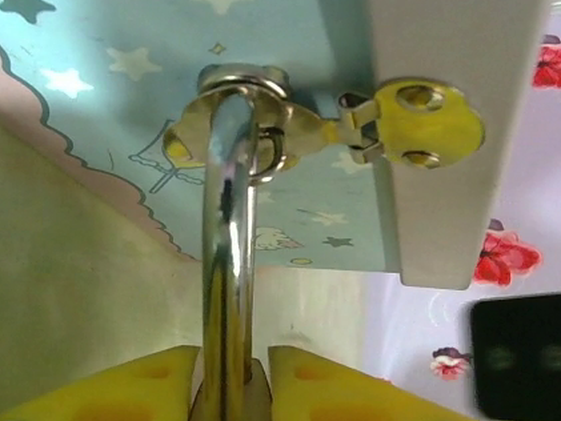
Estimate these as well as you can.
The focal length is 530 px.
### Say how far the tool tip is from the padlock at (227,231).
0.041 metres

